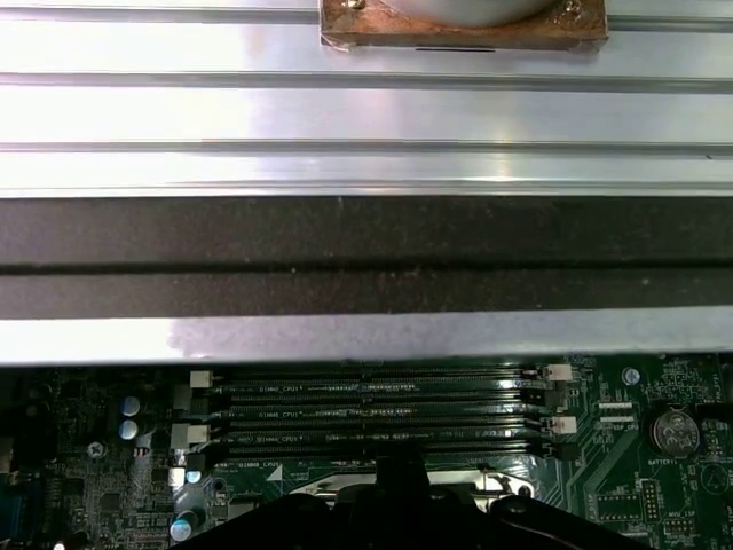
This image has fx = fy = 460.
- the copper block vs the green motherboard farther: The copper block.
